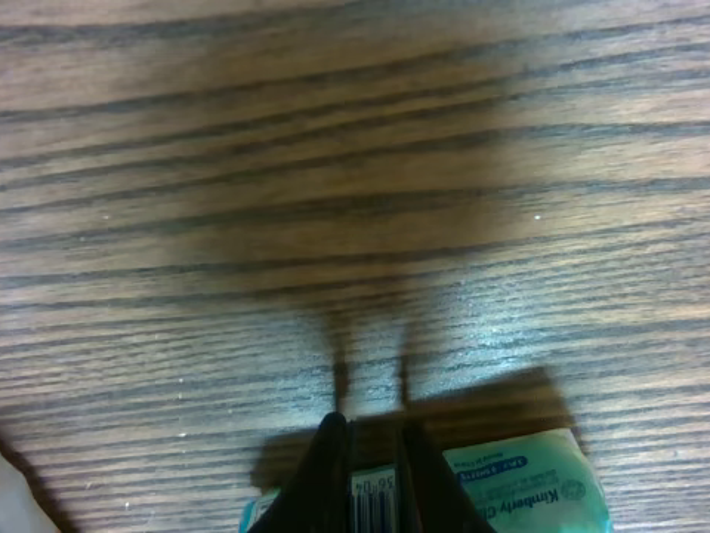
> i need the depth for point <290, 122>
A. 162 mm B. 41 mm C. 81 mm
C.
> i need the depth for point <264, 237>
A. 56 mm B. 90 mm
B.
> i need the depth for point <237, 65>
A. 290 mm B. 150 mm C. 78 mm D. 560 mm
C.
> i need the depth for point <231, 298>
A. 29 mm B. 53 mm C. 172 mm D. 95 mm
D.
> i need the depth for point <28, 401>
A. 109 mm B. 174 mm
A.
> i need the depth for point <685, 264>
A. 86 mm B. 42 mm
A.
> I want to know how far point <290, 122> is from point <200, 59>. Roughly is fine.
17 mm
